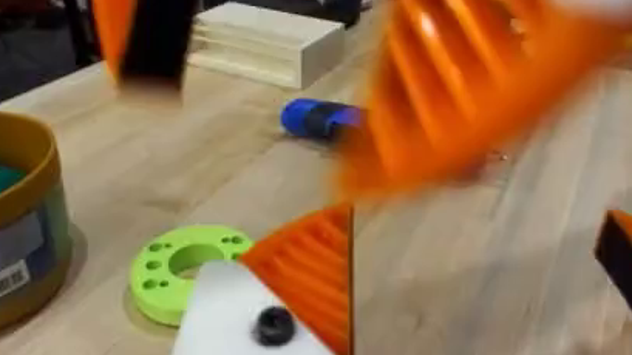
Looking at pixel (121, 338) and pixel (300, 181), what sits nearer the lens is pixel (121, 338).
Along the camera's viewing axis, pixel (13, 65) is 110.8 in out.
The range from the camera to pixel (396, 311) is 15.0 in.
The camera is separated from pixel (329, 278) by 5.4 in.
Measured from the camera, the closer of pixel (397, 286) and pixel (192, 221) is pixel (397, 286).
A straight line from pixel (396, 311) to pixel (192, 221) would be 7.3 in long.
